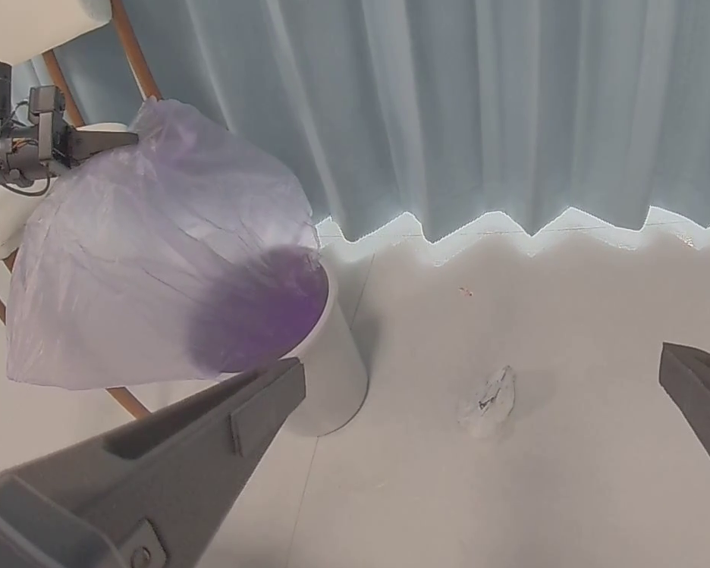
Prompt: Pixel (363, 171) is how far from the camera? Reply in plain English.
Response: Seen from the camera, pixel (363, 171) lies at a depth of 32.2 inches.

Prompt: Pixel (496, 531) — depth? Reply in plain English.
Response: Along the camera's viewing axis, pixel (496, 531) is 19.1 inches out.

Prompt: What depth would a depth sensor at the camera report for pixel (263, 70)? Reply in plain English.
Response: The camera's distance to pixel (263, 70) comes out to 27.6 inches.

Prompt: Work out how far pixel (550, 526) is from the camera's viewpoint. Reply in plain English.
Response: The photo places pixel (550, 526) at a depth of 18.3 inches.

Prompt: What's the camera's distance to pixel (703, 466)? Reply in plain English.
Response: Looking through the camera, pixel (703, 466) is about 16.6 inches away.

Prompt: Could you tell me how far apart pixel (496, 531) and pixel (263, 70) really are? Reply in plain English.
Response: The Euclidean distance from pixel (496, 531) to pixel (263, 70) measures 33.3 inches.

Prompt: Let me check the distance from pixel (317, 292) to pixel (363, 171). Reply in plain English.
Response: The real-world distance between pixel (317, 292) and pixel (363, 171) is approximately 13.2 inches.

